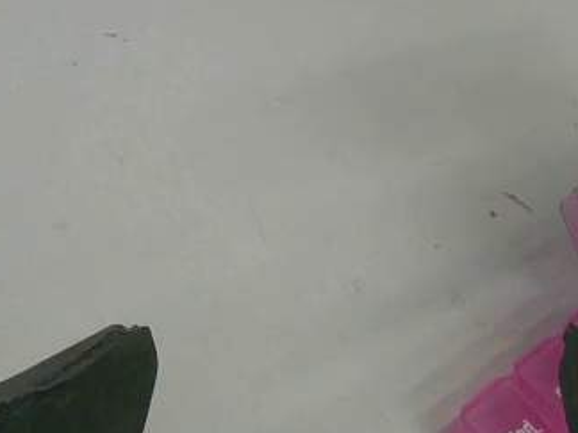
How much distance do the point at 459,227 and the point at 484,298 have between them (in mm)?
38

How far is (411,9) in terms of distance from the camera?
404 mm

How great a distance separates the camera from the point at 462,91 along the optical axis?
0.365 meters

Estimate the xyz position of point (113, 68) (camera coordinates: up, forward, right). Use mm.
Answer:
(71, 349, -83)

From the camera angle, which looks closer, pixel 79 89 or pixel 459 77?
pixel 79 89

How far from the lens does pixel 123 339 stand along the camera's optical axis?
136mm

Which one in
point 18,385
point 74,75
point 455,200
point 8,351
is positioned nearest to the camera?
point 18,385

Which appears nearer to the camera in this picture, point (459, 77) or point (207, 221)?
point (207, 221)

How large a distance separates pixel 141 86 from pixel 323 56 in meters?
0.095

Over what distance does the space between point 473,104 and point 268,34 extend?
114 millimetres

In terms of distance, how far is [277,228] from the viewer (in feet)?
0.978

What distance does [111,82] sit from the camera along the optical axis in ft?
1.125

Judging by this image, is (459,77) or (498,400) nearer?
(498,400)

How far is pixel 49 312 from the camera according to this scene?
264 millimetres

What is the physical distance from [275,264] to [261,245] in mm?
11

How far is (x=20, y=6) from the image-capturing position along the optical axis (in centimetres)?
37.1

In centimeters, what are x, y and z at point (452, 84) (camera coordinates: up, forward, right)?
(7.0, 36.8, 8.7)

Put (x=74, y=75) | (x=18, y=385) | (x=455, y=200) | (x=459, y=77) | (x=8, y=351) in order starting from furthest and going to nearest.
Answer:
1. (x=459, y=77)
2. (x=74, y=75)
3. (x=455, y=200)
4. (x=8, y=351)
5. (x=18, y=385)

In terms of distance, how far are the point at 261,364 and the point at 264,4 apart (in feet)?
0.713

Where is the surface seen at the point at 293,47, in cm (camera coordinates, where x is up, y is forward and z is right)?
(8.8, 37.3, 0.3)

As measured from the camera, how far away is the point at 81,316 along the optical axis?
264mm

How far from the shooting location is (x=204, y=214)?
0.299 meters
